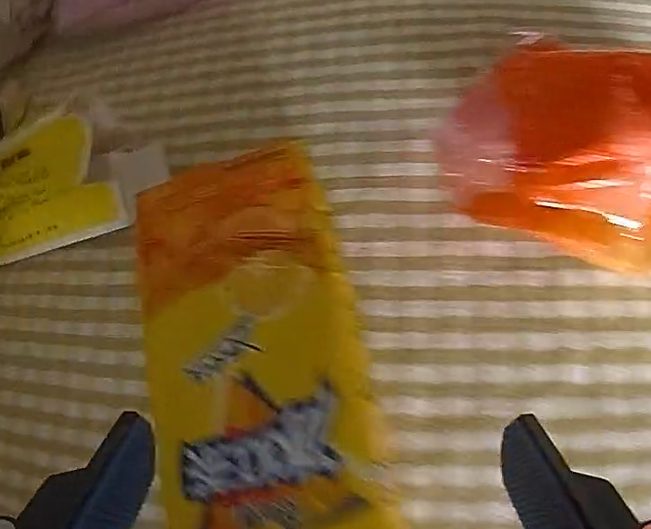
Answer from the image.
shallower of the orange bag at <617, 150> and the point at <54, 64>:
orange bag at <617, 150>
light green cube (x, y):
not found
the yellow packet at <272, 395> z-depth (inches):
5.1
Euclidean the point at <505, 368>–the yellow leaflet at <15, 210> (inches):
7.1
